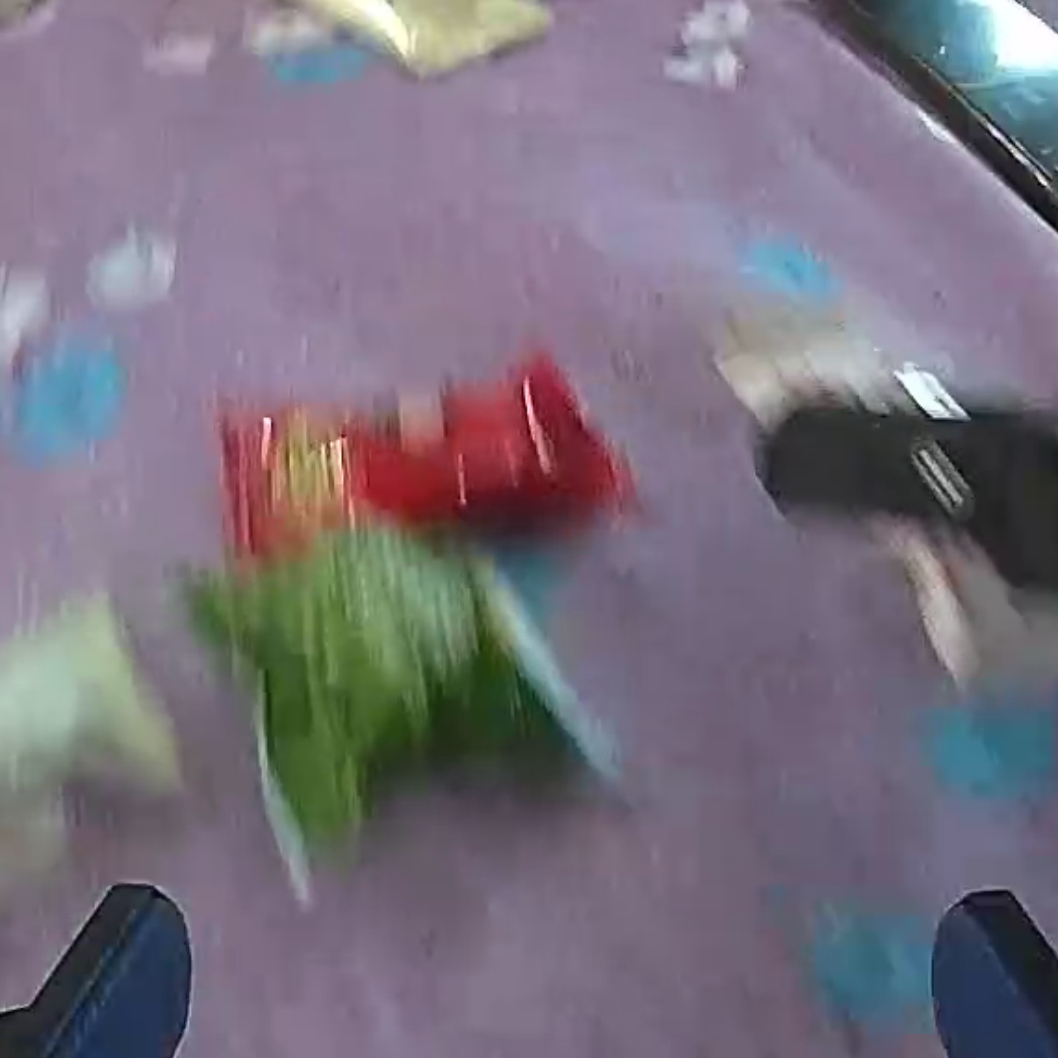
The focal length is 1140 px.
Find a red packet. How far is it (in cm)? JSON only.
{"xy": [509, 455], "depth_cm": 20.1}
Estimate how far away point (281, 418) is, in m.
0.202
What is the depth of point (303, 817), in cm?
15.1
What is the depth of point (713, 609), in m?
0.204
